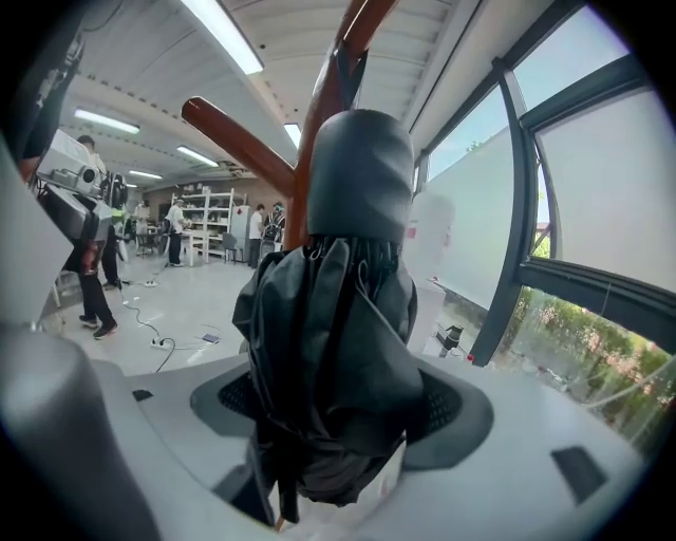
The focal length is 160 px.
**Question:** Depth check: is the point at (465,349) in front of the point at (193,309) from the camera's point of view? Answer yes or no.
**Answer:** yes

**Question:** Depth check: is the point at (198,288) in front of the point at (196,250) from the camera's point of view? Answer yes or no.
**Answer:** yes

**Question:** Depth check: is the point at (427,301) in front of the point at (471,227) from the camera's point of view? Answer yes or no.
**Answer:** yes

